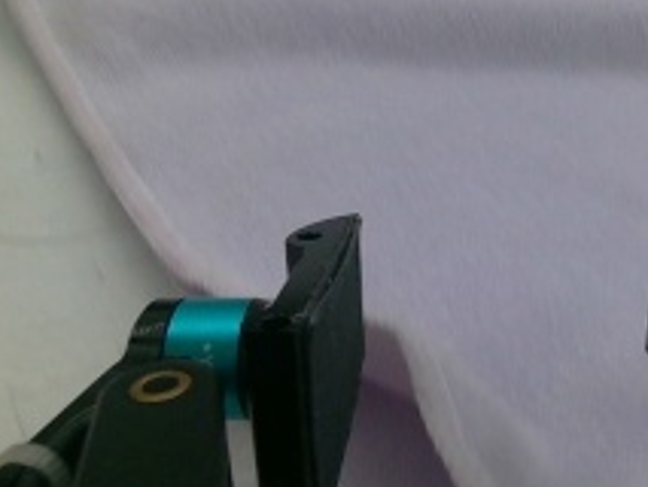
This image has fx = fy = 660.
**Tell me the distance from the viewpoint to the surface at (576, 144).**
19.2 centimeters

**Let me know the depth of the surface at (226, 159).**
17.3 centimeters

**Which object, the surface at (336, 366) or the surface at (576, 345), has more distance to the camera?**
the surface at (576, 345)

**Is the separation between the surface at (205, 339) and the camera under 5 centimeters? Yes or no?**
no

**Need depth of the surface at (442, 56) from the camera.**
20.5 centimeters

